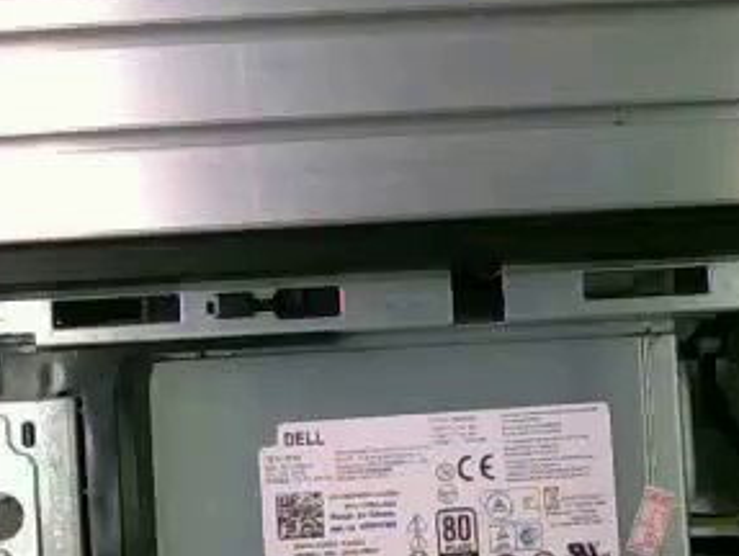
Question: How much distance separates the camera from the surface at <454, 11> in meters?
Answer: Approx. 0.399 m.

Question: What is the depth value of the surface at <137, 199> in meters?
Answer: Approx. 0.392 m.

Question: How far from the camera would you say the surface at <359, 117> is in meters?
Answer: Approx. 0.394 m.

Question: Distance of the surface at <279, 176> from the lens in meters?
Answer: Approx. 0.392 m.

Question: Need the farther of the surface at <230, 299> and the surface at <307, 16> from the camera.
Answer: The surface at <307, 16>.

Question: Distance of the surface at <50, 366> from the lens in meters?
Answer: Approx. 0.217 m.

